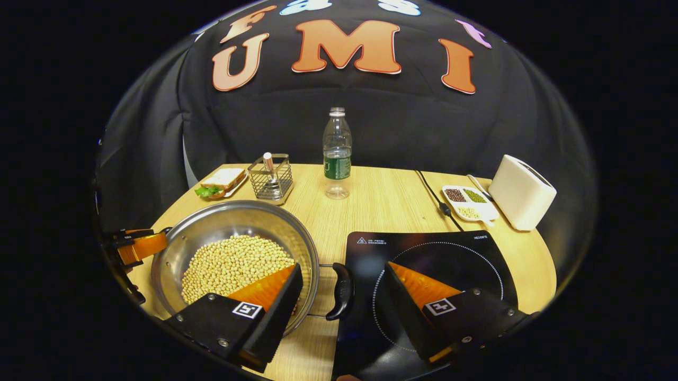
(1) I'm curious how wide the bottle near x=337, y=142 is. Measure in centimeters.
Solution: Around 5.8 centimeters across.
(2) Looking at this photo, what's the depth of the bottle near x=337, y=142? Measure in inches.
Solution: Close to 12.8 inches.
